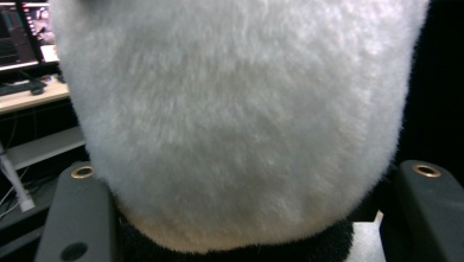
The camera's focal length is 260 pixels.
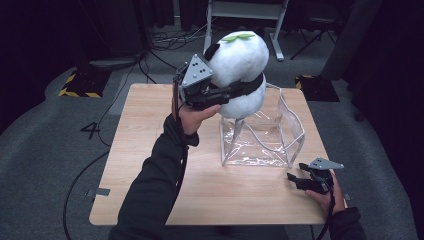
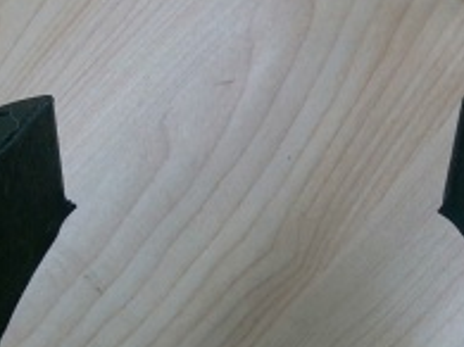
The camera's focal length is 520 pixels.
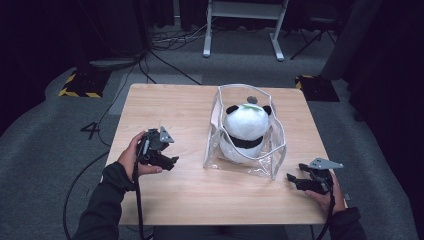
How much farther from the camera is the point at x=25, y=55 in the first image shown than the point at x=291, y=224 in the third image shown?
1.46 metres.
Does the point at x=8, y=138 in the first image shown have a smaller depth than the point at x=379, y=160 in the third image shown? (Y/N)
N.
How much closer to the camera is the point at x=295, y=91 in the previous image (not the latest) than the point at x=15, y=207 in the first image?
1.39 metres.
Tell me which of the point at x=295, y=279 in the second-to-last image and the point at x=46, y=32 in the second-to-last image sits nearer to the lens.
The point at x=295, y=279 in the second-to-last image.
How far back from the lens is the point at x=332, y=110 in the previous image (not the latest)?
0.20 metres.
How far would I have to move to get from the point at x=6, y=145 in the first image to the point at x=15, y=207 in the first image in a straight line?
0.41 metres.
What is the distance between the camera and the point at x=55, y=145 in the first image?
1.73 metres.
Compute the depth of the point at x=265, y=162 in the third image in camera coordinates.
0.20 metres.
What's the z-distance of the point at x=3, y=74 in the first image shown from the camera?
1.48 metres.
